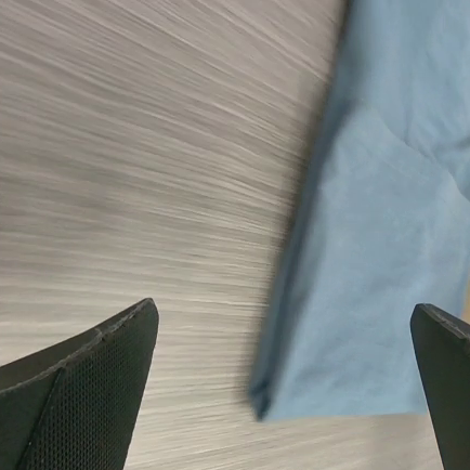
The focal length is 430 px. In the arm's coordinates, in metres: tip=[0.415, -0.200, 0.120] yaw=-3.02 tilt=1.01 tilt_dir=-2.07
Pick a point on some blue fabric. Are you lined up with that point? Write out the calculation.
Blue fabric: pixel (387, 229)
Going straight down, the gripper lands at: (154, 278)
Gap right in the picture ≈ 0.179 m
Gap up in the picture ≈ 0.021 m
Picture right, in the arm's axes = (cos(yaw), sin(yaw)) = (cos(-3.02), sin(-3.02)) = (-0.993, -0.121)
Picture up, in the arm's axes = (-sin(yaw), cos(yaw)) = (0.121, -0.993)
Move = gap right * picture right + gap up * picture up = 0.179 * (-0.993, -0.121) + 0.021 * (0.121, -0.993) = (-0.175, -0.043) m
New position = tip + move = (0.415, -0.200) + (-0.175, -0.043) = (0.240, -0.243) m
Distance to move = sqrt((-0.175)^2 + (-0.043)^2) = 0.180 m
Lined up (within 0.02 m)? 0.180 >= 0.02, so no
